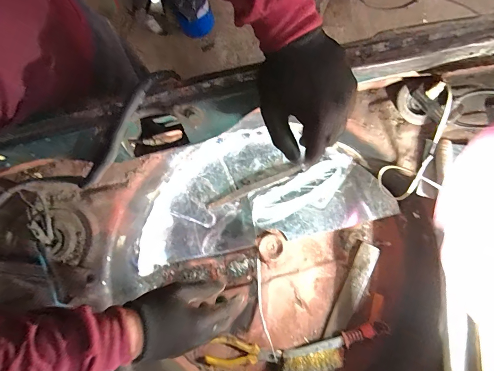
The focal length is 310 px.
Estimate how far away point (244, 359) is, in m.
0.61
